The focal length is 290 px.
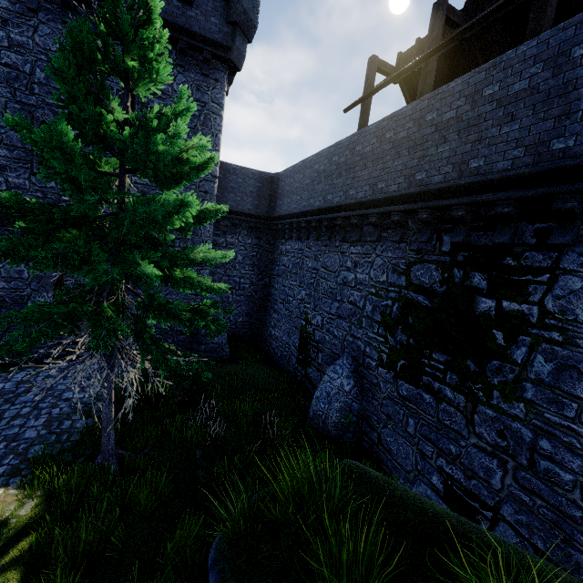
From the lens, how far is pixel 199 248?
19.9 feet

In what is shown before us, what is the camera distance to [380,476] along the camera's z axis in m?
4.95

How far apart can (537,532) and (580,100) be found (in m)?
7.58

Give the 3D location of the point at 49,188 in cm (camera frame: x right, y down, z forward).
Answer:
(-952, -407, 1148)

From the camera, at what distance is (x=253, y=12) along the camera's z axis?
42.7 ft

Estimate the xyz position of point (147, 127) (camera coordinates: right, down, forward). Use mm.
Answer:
(-2819, -3210, 5691)

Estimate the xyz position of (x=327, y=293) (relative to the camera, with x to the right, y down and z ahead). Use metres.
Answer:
(1.52, 0.10, 12.30)

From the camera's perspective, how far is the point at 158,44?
18.3ft

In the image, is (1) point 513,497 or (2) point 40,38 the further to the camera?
(2) point 40,38

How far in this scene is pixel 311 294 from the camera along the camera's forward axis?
13.5 metres

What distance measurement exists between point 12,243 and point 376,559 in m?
6.41

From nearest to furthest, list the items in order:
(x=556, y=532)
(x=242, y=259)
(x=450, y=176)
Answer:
(x=556, y=532) → (x=450, y=176) → (x=242, y=259)

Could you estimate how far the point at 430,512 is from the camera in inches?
165

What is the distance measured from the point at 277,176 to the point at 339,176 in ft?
22.3

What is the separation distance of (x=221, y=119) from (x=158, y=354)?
1214 centimetres

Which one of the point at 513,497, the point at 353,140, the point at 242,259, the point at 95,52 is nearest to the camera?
the point at 95,52

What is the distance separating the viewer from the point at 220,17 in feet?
41.0

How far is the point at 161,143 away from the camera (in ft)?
16.4

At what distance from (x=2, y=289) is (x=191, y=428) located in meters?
9.71

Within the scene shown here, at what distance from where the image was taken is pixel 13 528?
17.3 ft

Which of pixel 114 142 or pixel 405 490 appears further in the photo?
pixel 114 142

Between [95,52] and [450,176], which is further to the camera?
[450,176]

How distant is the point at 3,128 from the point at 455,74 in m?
16.4
